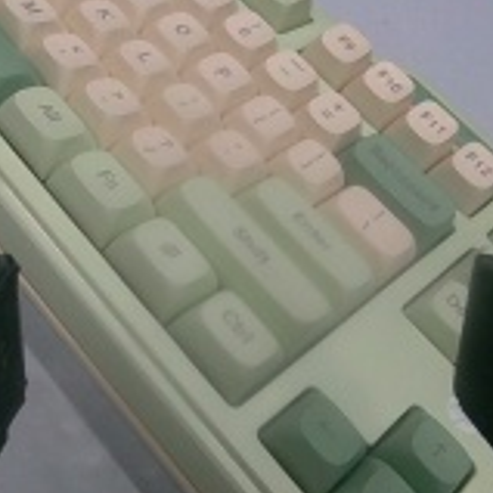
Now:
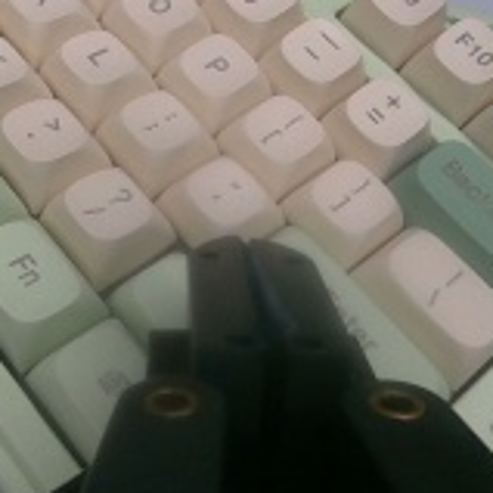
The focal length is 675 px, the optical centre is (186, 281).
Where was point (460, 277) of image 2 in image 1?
[382, 215]
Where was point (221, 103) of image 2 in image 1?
[226, 96]
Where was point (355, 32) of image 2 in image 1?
[310, 63]
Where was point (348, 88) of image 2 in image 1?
[309, 96]
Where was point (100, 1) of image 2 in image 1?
[140, 22]
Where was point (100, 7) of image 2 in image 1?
[140, 26]
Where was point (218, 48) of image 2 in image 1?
[223, 61]
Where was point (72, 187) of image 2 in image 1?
[135, 133]
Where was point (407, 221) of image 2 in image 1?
[348, 179]
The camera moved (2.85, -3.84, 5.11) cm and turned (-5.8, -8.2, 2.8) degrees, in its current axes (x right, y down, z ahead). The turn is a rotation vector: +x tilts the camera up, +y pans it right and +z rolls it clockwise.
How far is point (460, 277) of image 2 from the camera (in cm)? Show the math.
Same point in image 1: (382, 215)
Lens distortion: small
Without the rotation = (382, 215) rotated by (5.8, 8.2, -2.8) degrees = (491, 127)
Disparity in y = 127 − 277 = -150 px
Pixels from centre = 127 − 281 = -154 px
Depth = (focal length × move down − pixels from centre × move ahead) ÷ disparity = (675 × (-3.84) − (-154) × 5.11) ÷ (-150) = (-2592 − (-786.94)) ÷ (-150) = -1805.06 ÷ (-150) = 12.0 cm
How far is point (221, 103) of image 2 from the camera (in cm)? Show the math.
Same point in image 1: (226, 96)
Lens distortion: small
Without the rotation = (226, 96) rotated by (5.8, 8.2, -2.8) degrees = (316, 12)
Disparity in x = 316 − 221 = 95 px
Pixels from centre = 316 − 186 = 130 px
Depth = (focal length × move right − pixels from centre × move ahead) ÷ disparity = (675 × 2.85 − 130 × 5.11) ÷ 95 = (1923.75 − 664.3) ÷ 95 = 1259.45 ÷ 95 = 13.3 cm
